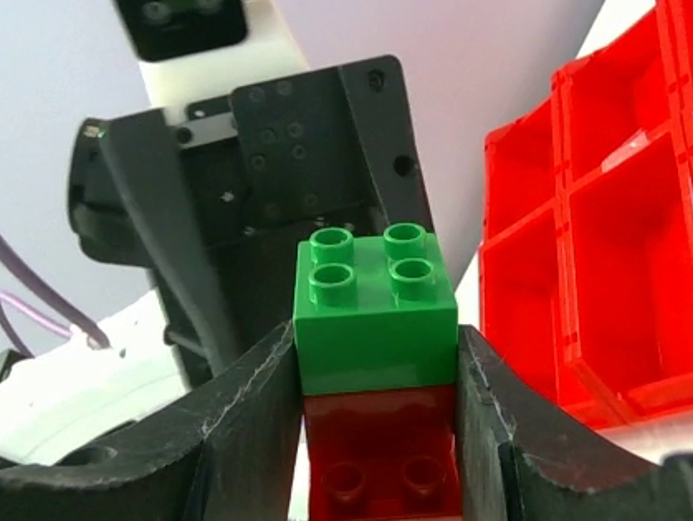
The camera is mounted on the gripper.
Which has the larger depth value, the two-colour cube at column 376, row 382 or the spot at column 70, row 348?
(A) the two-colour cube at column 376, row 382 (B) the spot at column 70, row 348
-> B
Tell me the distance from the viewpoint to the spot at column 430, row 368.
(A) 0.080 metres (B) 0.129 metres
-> B
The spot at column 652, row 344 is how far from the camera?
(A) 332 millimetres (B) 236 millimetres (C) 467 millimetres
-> C
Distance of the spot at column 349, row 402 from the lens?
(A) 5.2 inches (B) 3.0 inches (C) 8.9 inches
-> A
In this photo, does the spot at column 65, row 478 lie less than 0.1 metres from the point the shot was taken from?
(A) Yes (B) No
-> A
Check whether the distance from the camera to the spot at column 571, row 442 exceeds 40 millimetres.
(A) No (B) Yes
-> B
